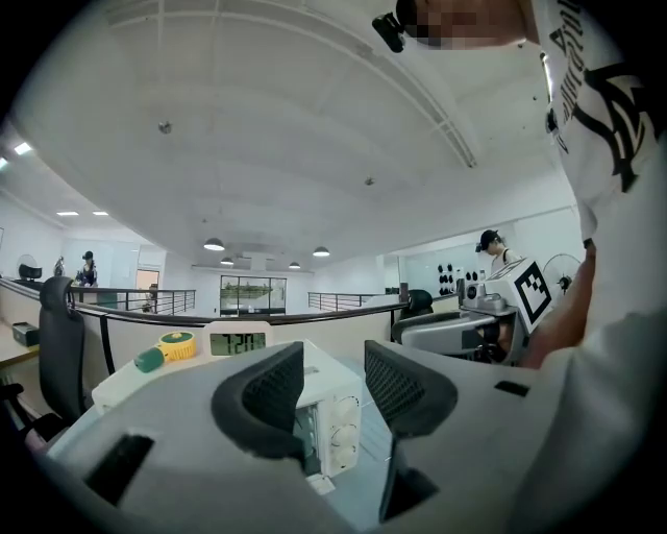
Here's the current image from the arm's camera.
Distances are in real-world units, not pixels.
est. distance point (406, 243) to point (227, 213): 16.3ft.
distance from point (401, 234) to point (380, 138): 7.2ft.
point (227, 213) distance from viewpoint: 13.1ft.
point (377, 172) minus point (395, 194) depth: -2.3ft.
